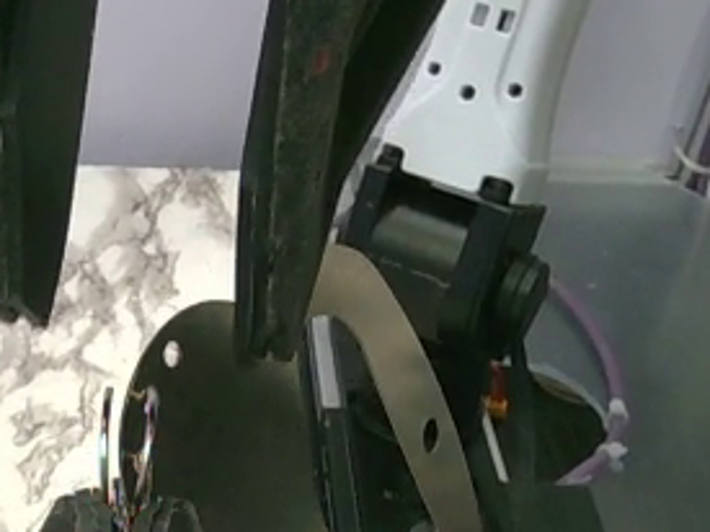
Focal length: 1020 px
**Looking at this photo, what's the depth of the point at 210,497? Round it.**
6in.

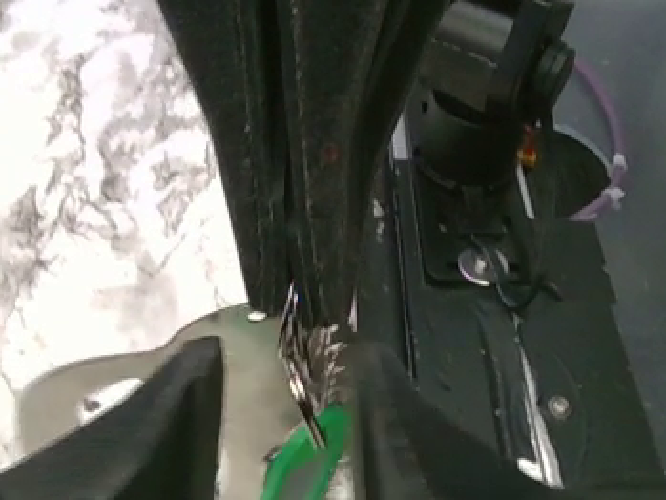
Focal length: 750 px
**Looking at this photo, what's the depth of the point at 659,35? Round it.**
25in.

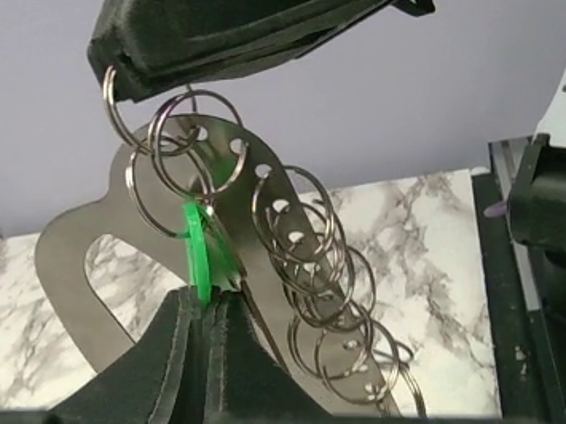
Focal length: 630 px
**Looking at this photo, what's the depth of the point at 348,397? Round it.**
7in.

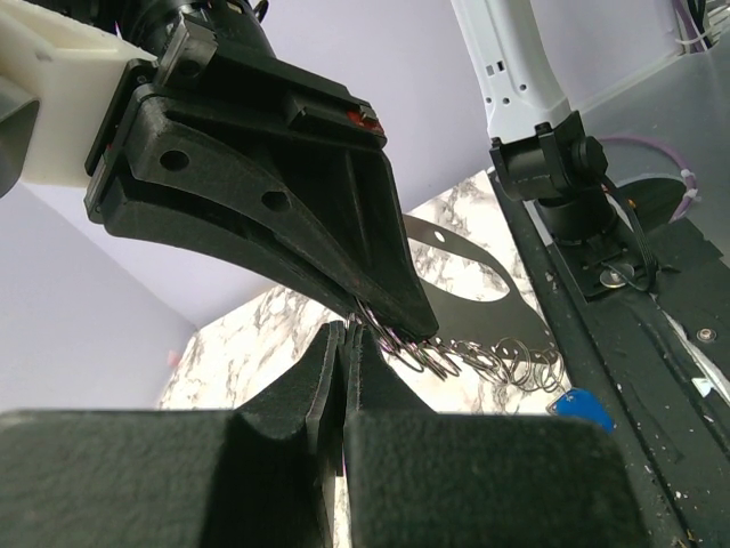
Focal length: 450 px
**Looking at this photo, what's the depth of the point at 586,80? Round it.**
26in.

